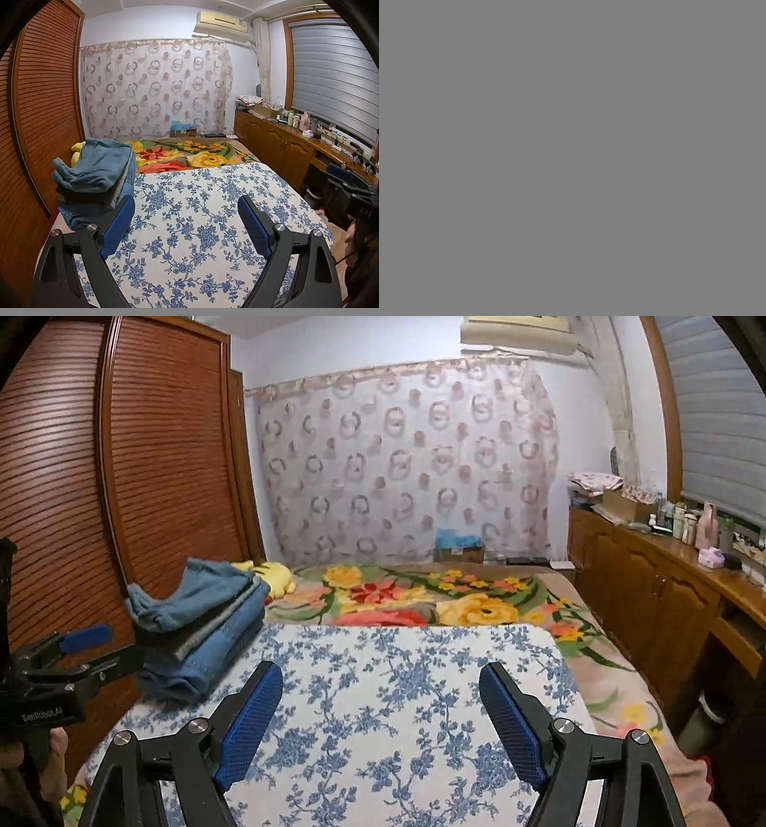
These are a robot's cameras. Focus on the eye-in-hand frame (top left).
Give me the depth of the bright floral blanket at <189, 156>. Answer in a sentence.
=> Looking through the camera, the bright floral blanket at <189, 156> is about 120.1 centimeters away.
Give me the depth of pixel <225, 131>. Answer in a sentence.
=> Looking through the camera, pixel <225, 131> is about 242.1 centimeters away.
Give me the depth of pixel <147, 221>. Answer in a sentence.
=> Looking through the camera, pixel <147, 221> is about 31.9 centimeters away.
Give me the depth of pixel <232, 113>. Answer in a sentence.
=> Looking through the camera, pixel <232, 113> is about 233.3 centimeters away.
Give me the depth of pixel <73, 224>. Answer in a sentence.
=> Looking through the camera, pixel <73, 224> is about 20.8 centimeters away.
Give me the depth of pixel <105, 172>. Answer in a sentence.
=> Looking through the camera, pixel <105, 172> is about 24.3 centimeters away.
